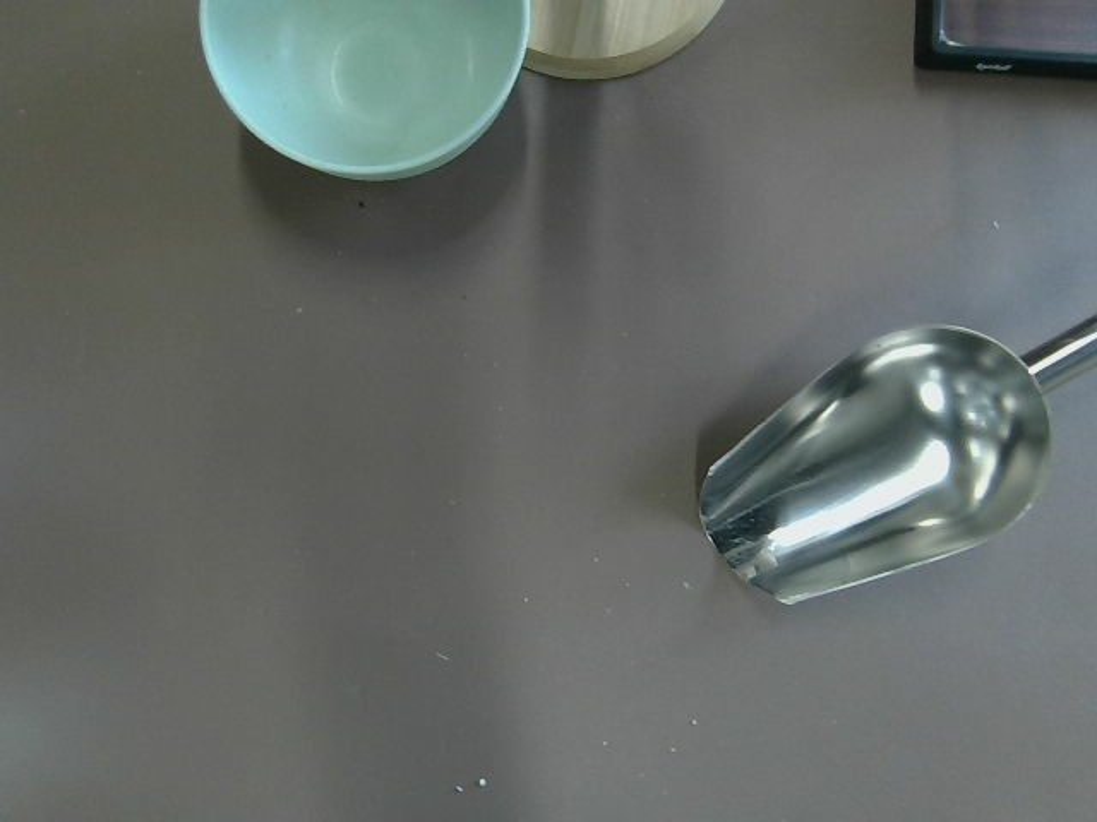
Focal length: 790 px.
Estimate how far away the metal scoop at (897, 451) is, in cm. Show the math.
Actual span ~ 14.9 cm
Endpoints: (702, 517), (1045, 402)
Span in pixels = sqrt((1045 - 702)**2 + (517 - 402)**2) = 362 px
Distance = focal length * actual span / span in pixels = 790 * 14.9 / 362 = 32.5 cm
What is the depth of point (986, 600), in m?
0.369
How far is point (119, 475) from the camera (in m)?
0.371
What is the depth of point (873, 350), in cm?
33.7
